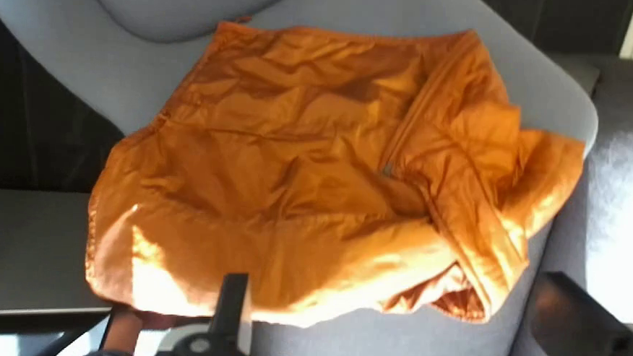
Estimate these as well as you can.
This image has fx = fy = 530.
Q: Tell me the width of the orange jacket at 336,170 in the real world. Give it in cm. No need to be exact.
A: 56
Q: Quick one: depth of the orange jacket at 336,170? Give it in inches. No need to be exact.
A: 26
